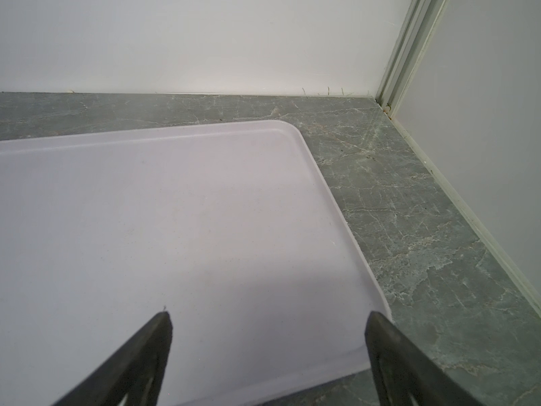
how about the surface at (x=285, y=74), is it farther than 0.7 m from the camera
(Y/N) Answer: N.
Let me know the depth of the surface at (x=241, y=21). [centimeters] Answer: 34.2 cm.
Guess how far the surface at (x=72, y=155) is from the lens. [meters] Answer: 0.258 m.
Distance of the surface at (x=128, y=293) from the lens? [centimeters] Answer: 17.2 cm.
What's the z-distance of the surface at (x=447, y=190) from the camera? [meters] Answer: 0.283 m.
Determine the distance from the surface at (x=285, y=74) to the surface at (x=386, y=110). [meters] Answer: 0.192 m.
